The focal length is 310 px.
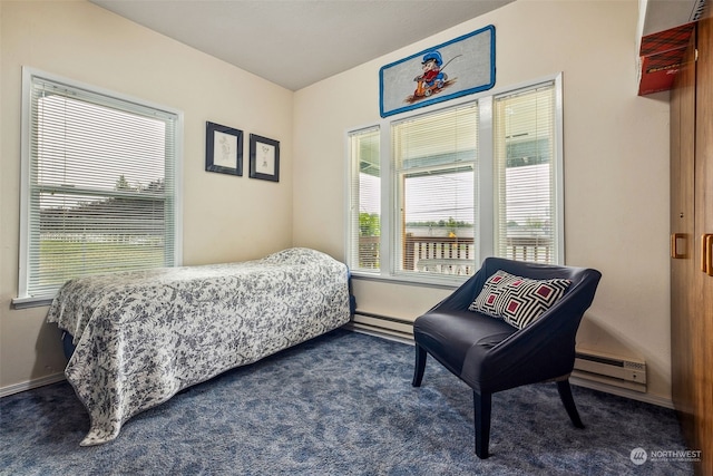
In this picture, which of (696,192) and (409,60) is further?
(409,60)

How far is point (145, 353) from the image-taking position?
5.50 feet

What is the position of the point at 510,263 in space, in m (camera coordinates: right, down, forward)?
(1.03, 0.17, 2.09)

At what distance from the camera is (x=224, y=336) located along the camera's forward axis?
6.77ft

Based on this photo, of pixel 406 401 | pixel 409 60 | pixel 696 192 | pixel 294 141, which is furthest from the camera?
pixel 294 141

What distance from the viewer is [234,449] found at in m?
1.46

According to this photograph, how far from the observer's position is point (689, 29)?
1.34m

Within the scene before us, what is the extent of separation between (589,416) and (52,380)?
11.1ft

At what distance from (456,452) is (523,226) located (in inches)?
64.1

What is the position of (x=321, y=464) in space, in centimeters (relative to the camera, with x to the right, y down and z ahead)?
(-15, 99, 137)

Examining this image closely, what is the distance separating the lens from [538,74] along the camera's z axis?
2.26 meters

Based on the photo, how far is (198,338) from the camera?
1.94 meters

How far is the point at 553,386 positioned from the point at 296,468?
5.56 feet

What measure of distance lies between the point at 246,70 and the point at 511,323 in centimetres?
341

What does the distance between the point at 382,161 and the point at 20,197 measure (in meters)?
2.71

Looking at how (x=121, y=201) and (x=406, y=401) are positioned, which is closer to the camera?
(x=406, y=401)

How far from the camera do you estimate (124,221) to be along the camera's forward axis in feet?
8.25

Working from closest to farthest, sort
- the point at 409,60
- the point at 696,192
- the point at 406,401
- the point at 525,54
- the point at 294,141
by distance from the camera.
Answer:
the point at 696,192
the point at 406,401
the point at 525,54
the point at 409,60
the point at 294,141

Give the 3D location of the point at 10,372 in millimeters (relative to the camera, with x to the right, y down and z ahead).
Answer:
(-2195, 856, 1987)

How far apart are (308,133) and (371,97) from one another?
0.91 metres

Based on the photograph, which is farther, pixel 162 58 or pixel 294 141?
pixel 294 141

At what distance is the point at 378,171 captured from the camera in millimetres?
3219

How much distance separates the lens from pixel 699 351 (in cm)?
120
